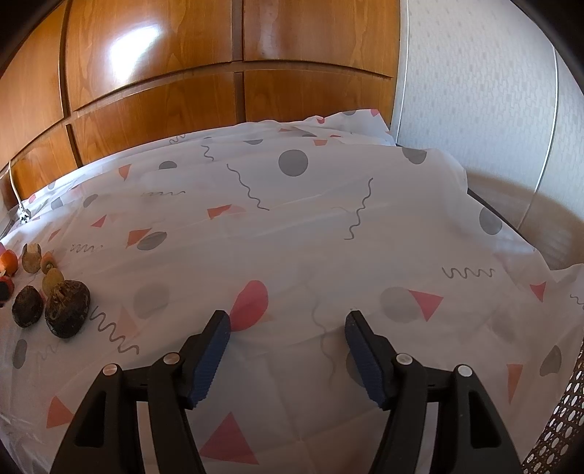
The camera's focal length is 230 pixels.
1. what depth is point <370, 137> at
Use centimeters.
Roughly 35.4 centimeters.
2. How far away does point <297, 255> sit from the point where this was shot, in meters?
Roughly 0.160 meters.
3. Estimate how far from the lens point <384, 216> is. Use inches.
Roughly 7.6 inches.
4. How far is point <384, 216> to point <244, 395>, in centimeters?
Roughly 18.2 centimeters.
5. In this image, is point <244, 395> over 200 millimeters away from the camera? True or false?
False.
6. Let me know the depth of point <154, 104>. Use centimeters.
Roughly 30.5 centimeters.
